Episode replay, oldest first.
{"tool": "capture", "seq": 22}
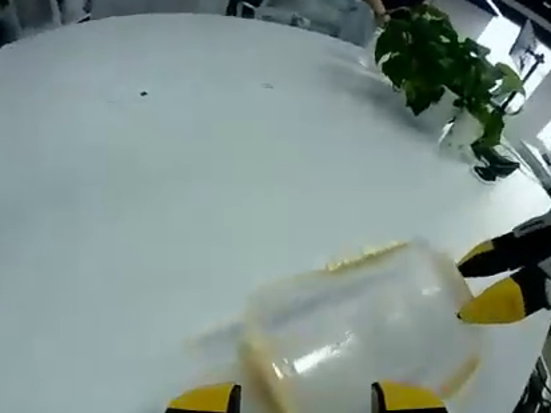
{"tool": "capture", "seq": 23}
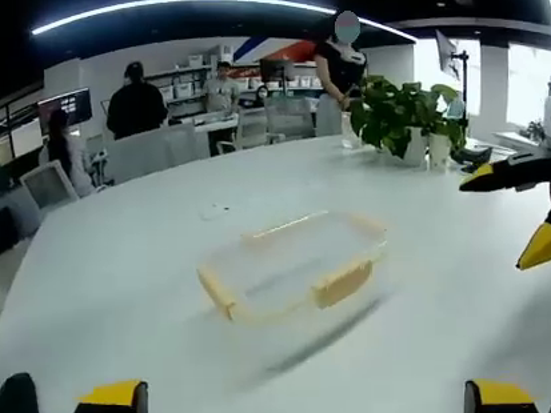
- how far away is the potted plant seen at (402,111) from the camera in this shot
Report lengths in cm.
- It's 68.9 cm away.
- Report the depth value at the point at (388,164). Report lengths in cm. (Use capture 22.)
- Around 39.5 cm.
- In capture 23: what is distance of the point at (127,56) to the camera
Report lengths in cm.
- Somewhere near 383.8 cm.
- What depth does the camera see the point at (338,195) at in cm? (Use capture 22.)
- 31.2 cm, roughly.
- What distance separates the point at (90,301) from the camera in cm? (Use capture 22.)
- Around 16.8 cm.
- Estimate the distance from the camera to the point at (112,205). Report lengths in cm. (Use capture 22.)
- It's about 22.6 cm away.
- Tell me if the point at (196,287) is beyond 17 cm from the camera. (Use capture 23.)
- Yes
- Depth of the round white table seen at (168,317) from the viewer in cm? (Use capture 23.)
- It's 29.1 cm away.
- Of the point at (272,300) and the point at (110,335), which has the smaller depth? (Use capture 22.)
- The point at (110,335) is closer.
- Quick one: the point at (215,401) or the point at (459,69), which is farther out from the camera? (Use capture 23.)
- The point at (459,69) is deeper.
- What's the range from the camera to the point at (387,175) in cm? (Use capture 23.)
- It's about 68.1 cm away.
